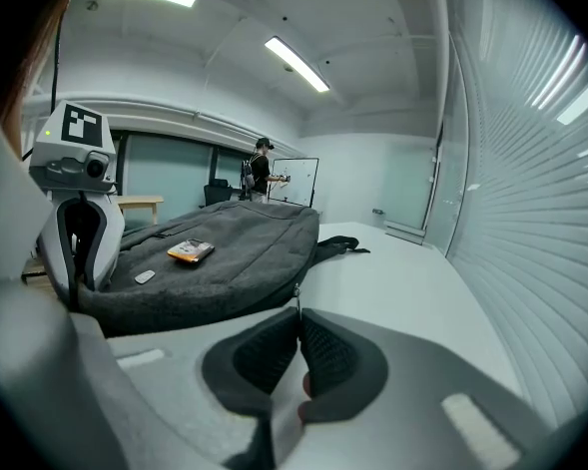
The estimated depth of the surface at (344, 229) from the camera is 2.4 feet.
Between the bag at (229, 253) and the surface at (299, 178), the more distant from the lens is the surface at (299, 178).
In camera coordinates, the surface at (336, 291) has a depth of 0.7 feet.
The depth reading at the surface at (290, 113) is 10.4 feet.
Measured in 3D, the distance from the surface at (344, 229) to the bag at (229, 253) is 2.0 feet.
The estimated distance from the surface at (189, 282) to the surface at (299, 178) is 9.8 feet.
